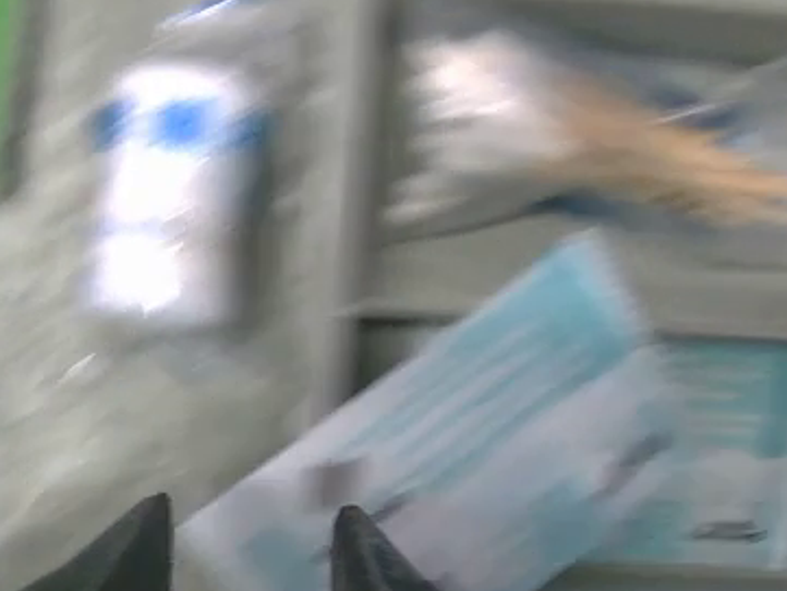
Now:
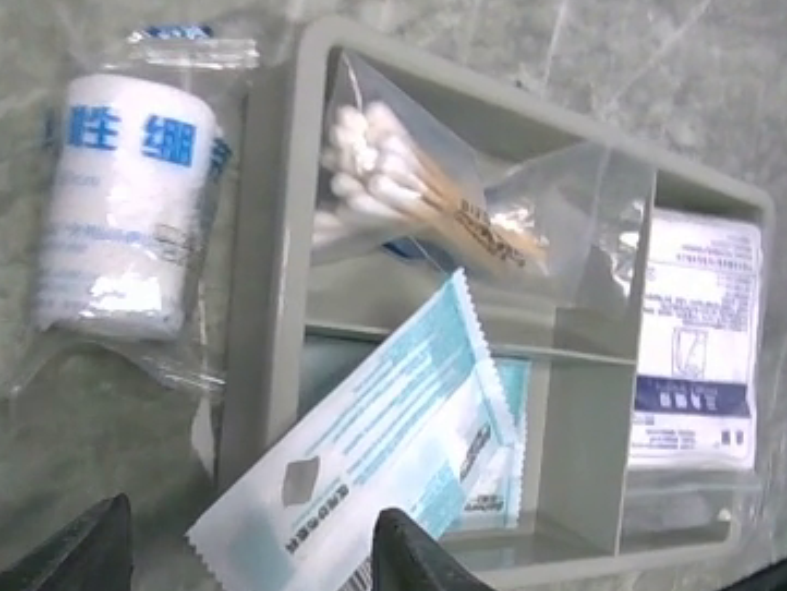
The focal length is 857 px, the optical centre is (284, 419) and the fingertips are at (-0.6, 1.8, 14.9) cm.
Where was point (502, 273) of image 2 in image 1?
[723, 227]
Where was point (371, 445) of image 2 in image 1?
[447, 448]
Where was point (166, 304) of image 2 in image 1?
[195, 291]
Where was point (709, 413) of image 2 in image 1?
out of view
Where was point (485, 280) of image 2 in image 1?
[708, 237]
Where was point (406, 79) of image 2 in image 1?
out of view
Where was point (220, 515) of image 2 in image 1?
[223, 515]
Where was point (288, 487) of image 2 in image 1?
[318, 489]
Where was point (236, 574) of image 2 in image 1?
[248, 578]
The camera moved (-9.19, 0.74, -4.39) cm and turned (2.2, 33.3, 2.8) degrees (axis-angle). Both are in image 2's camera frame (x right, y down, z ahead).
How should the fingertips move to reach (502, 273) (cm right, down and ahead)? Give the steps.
In image 1: (723, 227)
Lens distortion: small
Corrected for the turn = (723, 227) rotated by (-2.2, -33.3, -2.8) degrees = (182, 273)
Shift in x = 182 − 502 = -320 px
Pixels from centre = 182 − 284 = -102 px
Depth = (focal length × move right − pixels from centre × move ahead) / shift = (857 × (-9.19) − (-102) × (-4.39)) / (-320) = (-7875.83 − 447.78) / (-320) = -8323.61 / (-320) = 26.0 cm
Right of the camera = (x − centre x) × depth / focal length = (502 − 284) × 26.0 / 857 = 6.6 cm
Down from the camera = (y − centre y) × depth / focal length = (273 − 419) × 26.0 / 857 = -4.4 cm
Offset = (right, down, depth) − fingertips = (6.6, -4.4, 26.0) − (-0.6, 1.8, 14.9) = (7.2, -6.2, 11.1) cm
Would closing now pinch that exact spot? no
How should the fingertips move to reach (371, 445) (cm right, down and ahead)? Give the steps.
In image 1: (447, 448)
Lens distortion: small
Corrected for the turn = (447, 448) rotated by (-2.2, -33.3, -2.8) degrees = (-69, 489)
Shift in x = -69 − 371 = -440 px
Pixels from centre = -69 − 284 = -353 px
Depth = (focal length × move right − pixels from centre × move ahead) / shift = (857 × (-9.19) − (-353) × (-4.39)) / (-440) = (-7875.83 − 1549.67) / (-440) = -9425.5 / (-440) = 21.4 cm
Right of the camera = (x − centre x) × depth / focal length = (371 − 284) × 21.4 / 857 = 2.2 cm
Down from the camera = (y − centre y) × depth / focal length = (445 − 419) × 21.4 / 857 = 0.6 cm
Offset = (right, down, depth) − fingertips = (2.2, 0.6, 21.4) − (-0.6, 1.8, 14.9) = (2.8, -1.2, 6.5) cm
Would closing now pinch that exact spot? no
